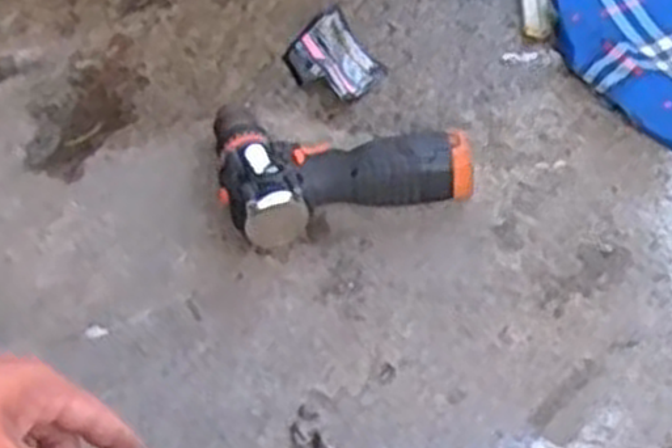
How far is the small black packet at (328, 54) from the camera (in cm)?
95.1
